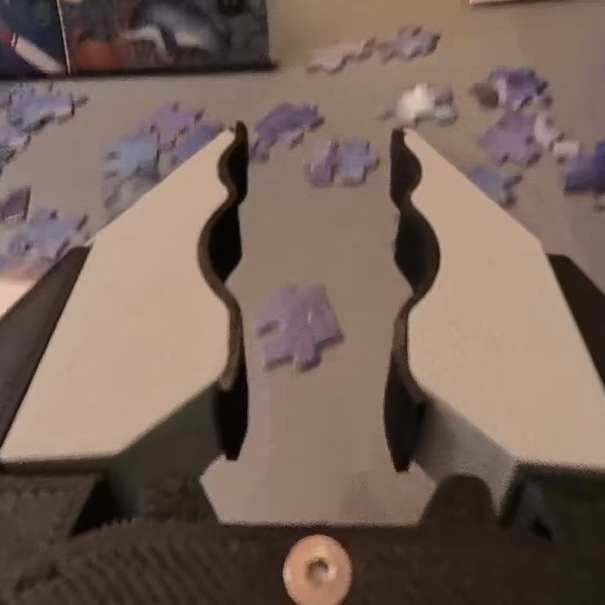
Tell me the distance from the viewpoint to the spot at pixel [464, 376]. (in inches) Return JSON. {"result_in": 3.0}
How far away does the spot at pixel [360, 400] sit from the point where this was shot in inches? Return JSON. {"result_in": 8.2}
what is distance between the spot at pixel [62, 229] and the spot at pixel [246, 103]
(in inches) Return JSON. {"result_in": 4.9}
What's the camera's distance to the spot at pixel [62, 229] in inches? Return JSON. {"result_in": 11.5}
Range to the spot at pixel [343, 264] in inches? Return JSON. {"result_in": 9.5}
